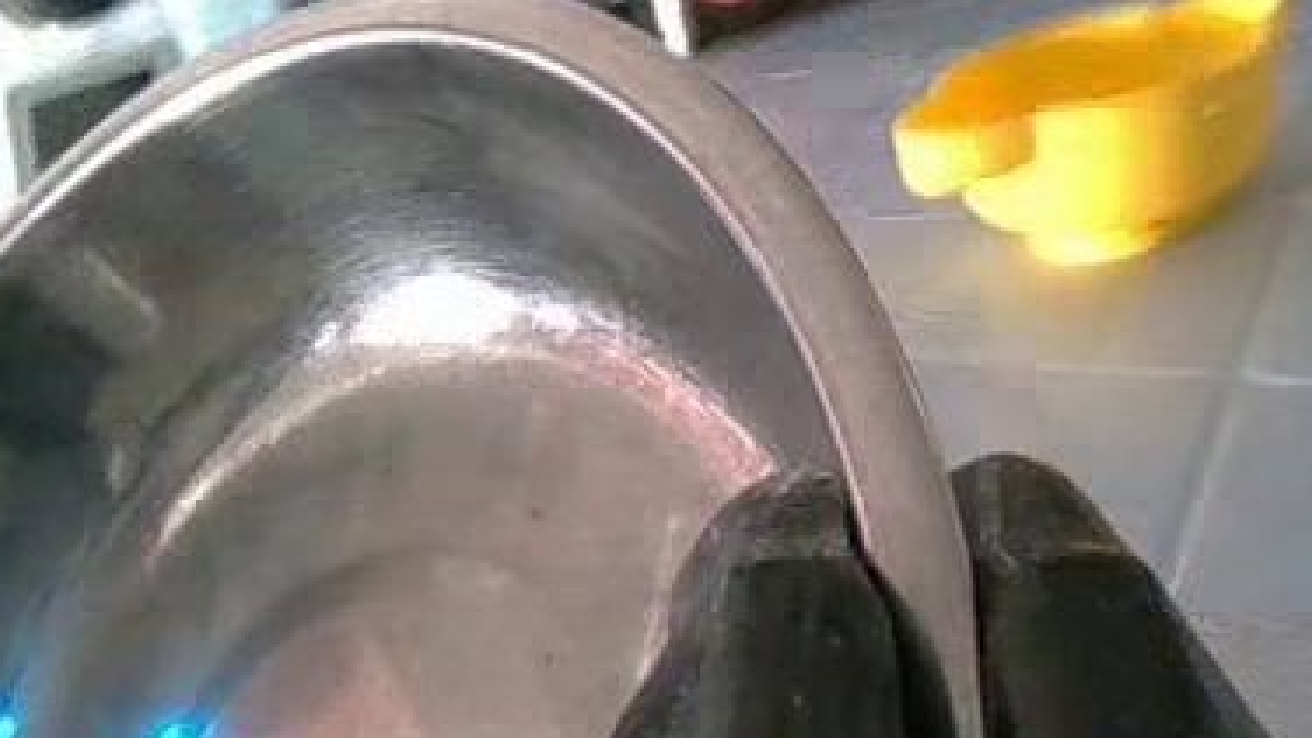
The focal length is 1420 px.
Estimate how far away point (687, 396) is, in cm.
13.4
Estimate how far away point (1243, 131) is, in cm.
41.0
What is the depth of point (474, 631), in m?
0.147
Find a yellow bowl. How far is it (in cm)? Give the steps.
Pixel: (1093, 131)
Edges: (905, 180), (1274, 100)
Size in the image = √((1274 − 905)² + (180 − 100)²) = 378 px
Physical size ≈ 11.1 cm
Distance = focal length × physical size / size in the image = 1420 × 11.1 / 378 = 41.7 cm
